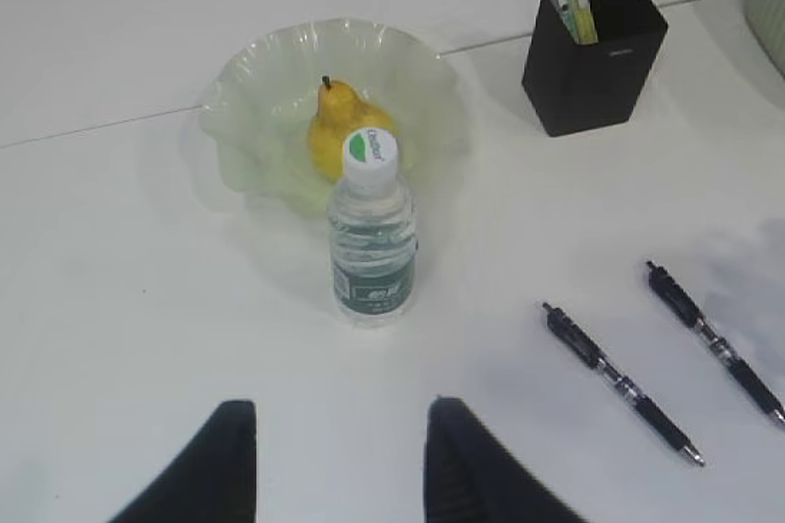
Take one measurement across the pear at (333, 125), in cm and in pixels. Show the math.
Real size ≈ 6.1 cm
Edges: (308, 147), (365, 99)
Size in pixels = √((365 − 308)² + (147 − 99)²) = 75 px
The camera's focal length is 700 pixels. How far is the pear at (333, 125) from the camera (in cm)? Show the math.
Depth = focal length × real size / size in pixels = 700 × 6.1 / 75 = 56.9 cm
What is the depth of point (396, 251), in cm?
44.5
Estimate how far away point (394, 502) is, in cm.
46.2
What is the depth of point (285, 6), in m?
0.733
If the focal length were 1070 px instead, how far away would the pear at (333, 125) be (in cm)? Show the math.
Depth = focal length × real size / size in pixels = 1070 × 6.1 / 75 = 87.0 cm
